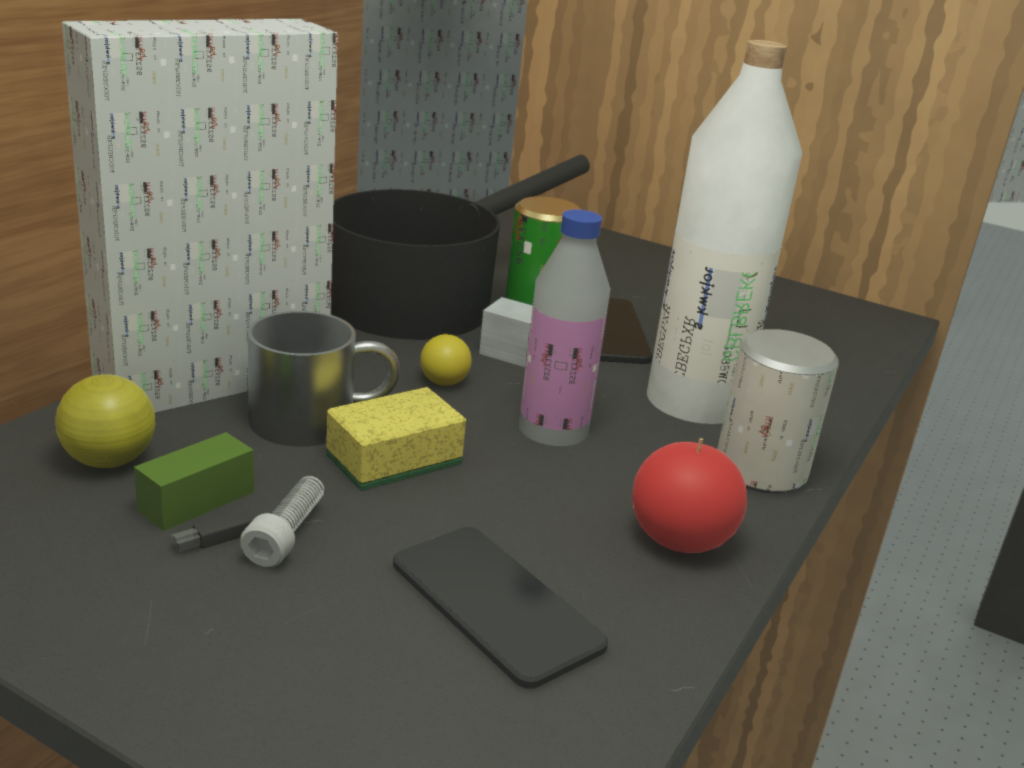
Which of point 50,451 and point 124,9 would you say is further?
point 124,9

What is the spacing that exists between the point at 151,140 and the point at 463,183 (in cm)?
361.5

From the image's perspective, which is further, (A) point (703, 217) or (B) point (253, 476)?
(A) point (703, 217)

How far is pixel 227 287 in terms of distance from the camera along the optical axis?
0.84 metres

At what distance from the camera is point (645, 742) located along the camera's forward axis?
23.09 inches

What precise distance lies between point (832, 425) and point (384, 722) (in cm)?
52.9

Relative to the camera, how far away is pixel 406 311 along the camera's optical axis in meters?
1.00

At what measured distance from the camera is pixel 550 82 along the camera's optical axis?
4.396 feet

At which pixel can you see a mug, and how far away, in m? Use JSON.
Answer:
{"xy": [305, 380], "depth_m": 0.800}

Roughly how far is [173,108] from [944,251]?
2.715ft

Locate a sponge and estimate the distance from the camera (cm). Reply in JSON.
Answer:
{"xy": [394, 438], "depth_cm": 77.4}

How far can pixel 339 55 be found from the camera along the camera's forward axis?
145.0 centimetres

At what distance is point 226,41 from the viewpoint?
2.487 ft

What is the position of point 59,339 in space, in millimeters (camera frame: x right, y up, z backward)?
(-500, 49, -1184)

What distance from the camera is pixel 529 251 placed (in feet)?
3.35

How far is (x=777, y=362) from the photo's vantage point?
78.7 centimetres

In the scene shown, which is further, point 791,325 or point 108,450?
point 791,325

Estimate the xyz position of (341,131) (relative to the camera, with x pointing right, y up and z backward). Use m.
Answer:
(-0.239, 0.355, -1.505)

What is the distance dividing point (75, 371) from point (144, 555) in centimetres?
60.4
